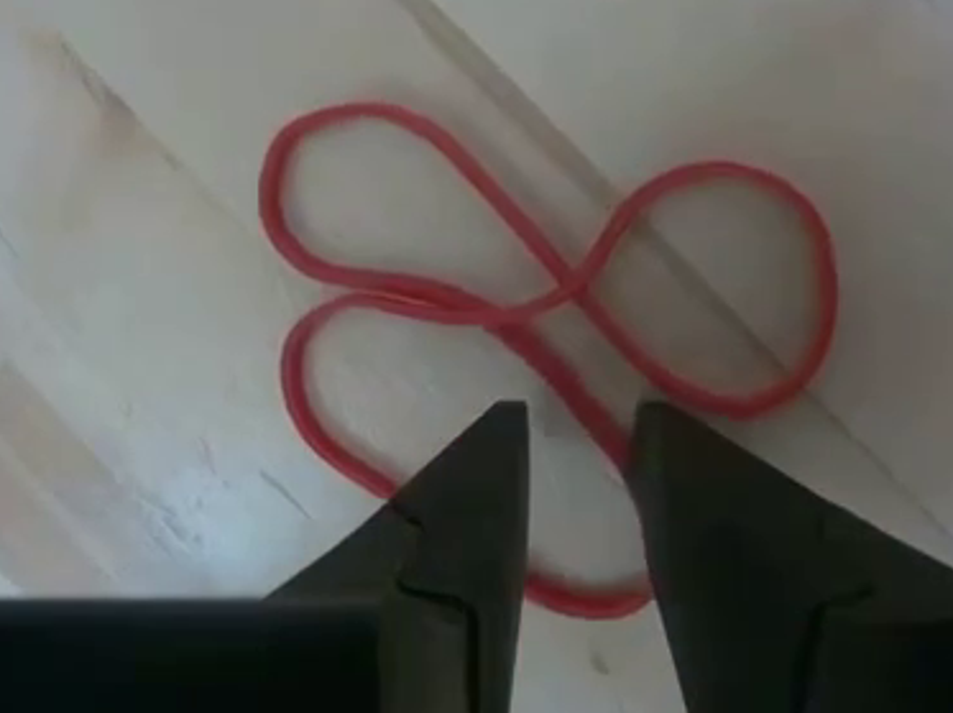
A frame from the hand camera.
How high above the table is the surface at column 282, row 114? Measured up from the table, the surface at column 282, row 114 is at 0.0 centimetres.
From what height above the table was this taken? The lens's height over the table is 10.4 centimetres.
